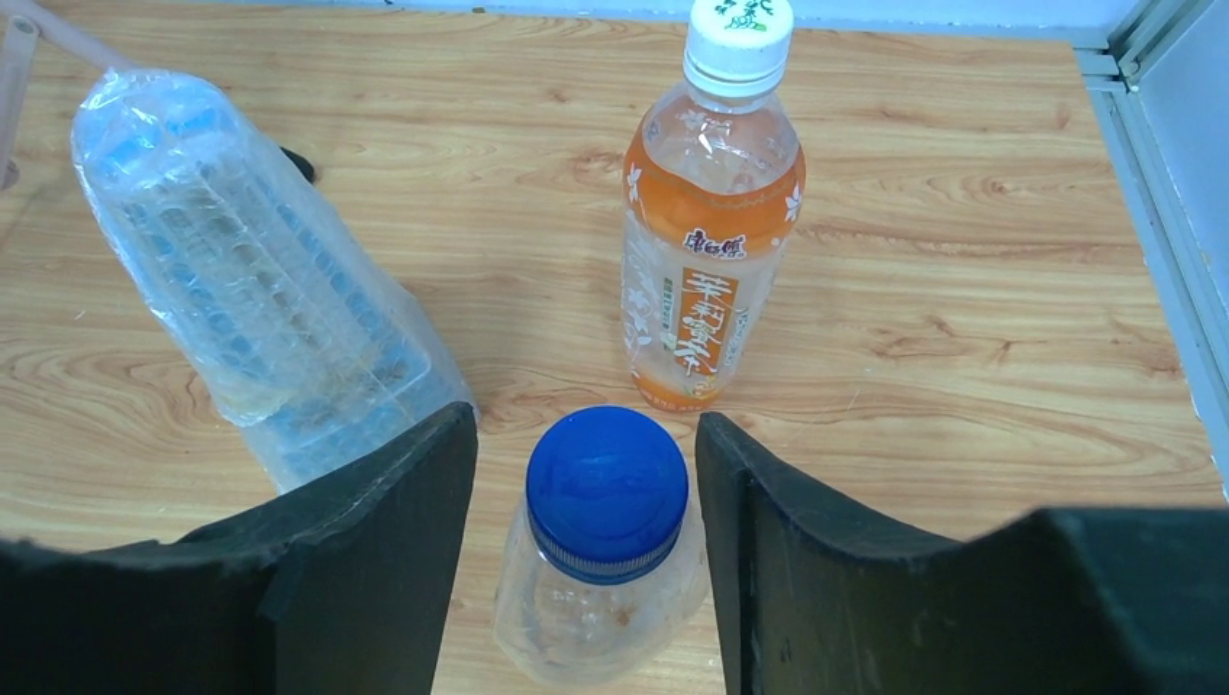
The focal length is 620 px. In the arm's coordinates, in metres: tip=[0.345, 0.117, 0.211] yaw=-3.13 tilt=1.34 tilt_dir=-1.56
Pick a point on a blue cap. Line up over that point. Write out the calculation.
Blue cap: pixel (607, 471)
Where the gripper would land: (603, 547)
Gap right in the image ≈ 0.007 m
Gap up in the image ≈ -0.022 m, after correcting for the viewing angle (in raw pixels, the point is above the landing spot)
Image right, in the arm's axes = (cos(yaw), sin(yaw)) = (cos(-3.13), sin(-3.13)) = (-1.000, -0.012)
Image up, in the arm's axes = (-sin(yaw), cos(yaw)) = (0.012, -1.000)
Move = gap right × image right + gap up × image up = 0.007 × (-1.000, -0.012) + (-0.022) × (0.012, -1.000) = (-0.007, 0.022) m
Goal = tip + move = (0.345, 0.117) + (-0.007, 0.022) = (0.338, 0.139) m
Distance to move = √((-0.007)² + 0.022²) = 0.023 m
Lined up before moving (within 0.02 m)? 0.023 ≥ 0.02, so no
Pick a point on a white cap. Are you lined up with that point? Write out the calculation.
White cap: pixel (735, 54)
Where the gripper would land: (603, 547)
Gap right in the image ≈ 0.042 m
Gap up in the image ≈ 0.098 m
Image right, in the arm's axes = (cos(yaw), sin(yaw)) = (cos(-3.13), sin(-3.13)) = (-1.000, -0.012)
Image up, in the arm's axes = (-sin(yaw), cos(yaw)) = (0.012, -1.000)
Move = gap right × image right + gap up × image up = 0.042 × (-1.000, -0.012) + 0.098 × (0.012, -1.000) = (-0.041, -0.099) m
Goal = tip + move = (0.345, 0.117) + (-0.041, -0.099) = (0.304, 0.018) m
Distance to move = √((-0.041)² + (-0.099)²) = 0.107 m
Lined up (within 0.02 m)? 0.107 ≥ 0.02, so no
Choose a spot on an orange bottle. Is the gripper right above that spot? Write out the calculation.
Orange bottle: pixel (715, 165)
Where the gripper would land: (603, 547)
Gap right in the image ≈ 0.041 m
Gap up in the image ≈ 0.091 m
Image right, in the arm's axes = (cos(yaw), sin(yaw)) = (cos(-3.13), sin(-3.13)) = (-1.000, -0.012)
Image up, in the arm's axes = (-sin(yaw), cos(yaw)) = (0.012, -1.000)
Move = gap right × image right + gap up × image up = 0.041 × (-1.000, -0.012) + 0.091 × (0.012, -1.000) = (-0.040, -0.091) m
Goal = tip + move = (0.345, 0.117) + (-0.040, -0.091) = (0.305, 0.026) m
Distance to move = √((-0.040)² + (-0.091)²) = 0.099 m
Lined up (within 0.02 m)? 0.099 ≥ 0.02, so no
